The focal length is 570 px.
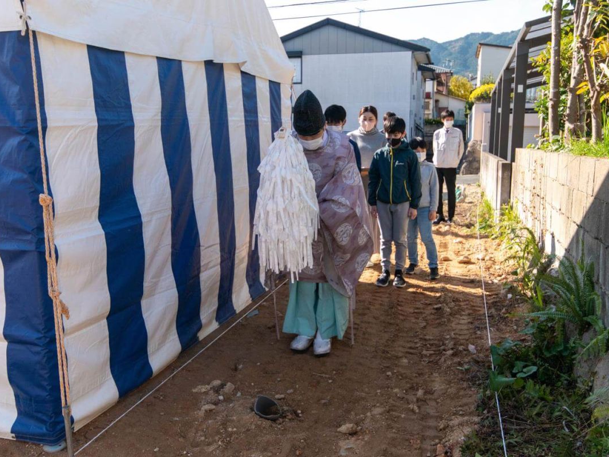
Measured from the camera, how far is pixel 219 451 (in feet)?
9.77

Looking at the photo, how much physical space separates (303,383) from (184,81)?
219 centimetres

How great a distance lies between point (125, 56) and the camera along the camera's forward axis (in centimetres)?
331

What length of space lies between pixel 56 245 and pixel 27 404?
85cm

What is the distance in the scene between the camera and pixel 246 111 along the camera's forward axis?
4850 millimetres

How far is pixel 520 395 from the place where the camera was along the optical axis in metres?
3.23

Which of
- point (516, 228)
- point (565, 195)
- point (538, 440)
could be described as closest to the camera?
point (538, 440)

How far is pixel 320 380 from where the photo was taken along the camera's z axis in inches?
151

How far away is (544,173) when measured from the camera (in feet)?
18.2

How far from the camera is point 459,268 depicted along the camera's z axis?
6520 mm

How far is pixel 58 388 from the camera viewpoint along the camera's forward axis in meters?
2.88

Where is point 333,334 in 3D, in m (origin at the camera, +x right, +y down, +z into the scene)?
(0.22, 0.79, 4.28)

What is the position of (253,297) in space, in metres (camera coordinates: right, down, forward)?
(-0.47, 0.64, 5.30)

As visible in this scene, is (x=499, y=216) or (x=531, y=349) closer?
(x=531, y=349)

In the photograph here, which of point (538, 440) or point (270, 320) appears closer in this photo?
point (538, 440)

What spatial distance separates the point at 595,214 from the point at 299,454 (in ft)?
7.70

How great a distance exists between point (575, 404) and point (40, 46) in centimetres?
328

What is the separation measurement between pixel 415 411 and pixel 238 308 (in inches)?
80.1

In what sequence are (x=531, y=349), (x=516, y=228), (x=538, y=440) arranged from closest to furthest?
(x=538, y=440), (x=531, y=349), (x=516, y=228)

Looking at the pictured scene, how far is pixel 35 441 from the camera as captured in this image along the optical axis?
2.91 m

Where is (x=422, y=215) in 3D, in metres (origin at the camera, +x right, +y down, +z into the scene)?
(1.24, -0.14, 5.99)

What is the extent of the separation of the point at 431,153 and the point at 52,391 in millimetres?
13739

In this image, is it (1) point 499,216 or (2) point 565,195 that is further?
(1) point 499,216
